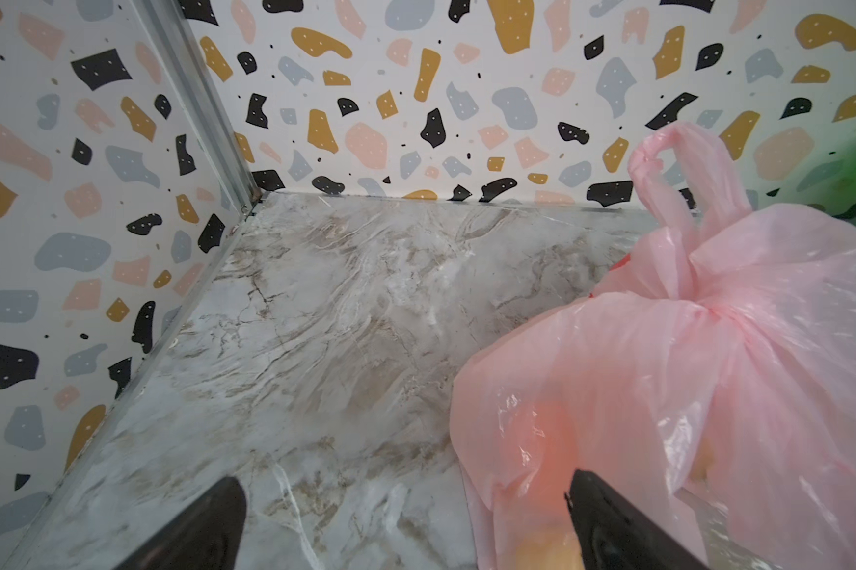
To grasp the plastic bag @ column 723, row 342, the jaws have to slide right.
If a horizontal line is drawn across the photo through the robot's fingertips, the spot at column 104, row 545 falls below it.
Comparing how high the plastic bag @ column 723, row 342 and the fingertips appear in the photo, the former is higher.
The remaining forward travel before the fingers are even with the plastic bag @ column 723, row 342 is 4.4 centimetres.
